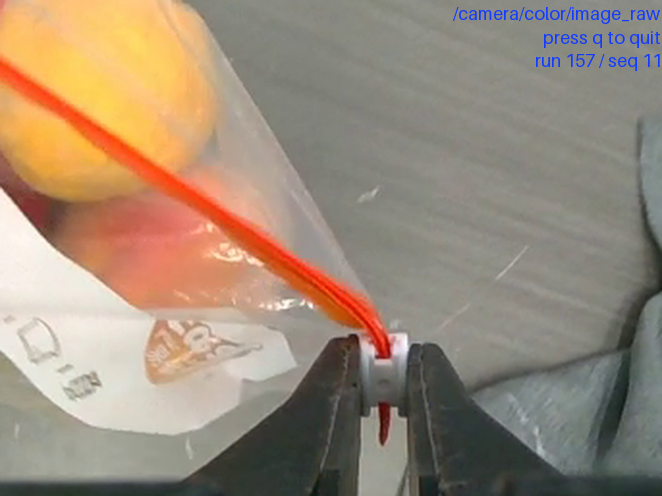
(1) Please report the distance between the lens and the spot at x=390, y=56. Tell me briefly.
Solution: It's roughly 43.8 cm from the lens.
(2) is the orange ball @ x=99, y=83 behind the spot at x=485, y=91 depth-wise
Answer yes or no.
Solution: No.
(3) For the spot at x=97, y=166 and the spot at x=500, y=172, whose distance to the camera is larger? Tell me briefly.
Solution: The spot at x=500, y=172 is the farther one.
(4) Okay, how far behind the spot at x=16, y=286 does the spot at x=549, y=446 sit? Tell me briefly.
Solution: Approximately 22.2 cm.
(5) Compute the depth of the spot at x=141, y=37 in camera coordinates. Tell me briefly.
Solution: Looks like 18.3 cm.
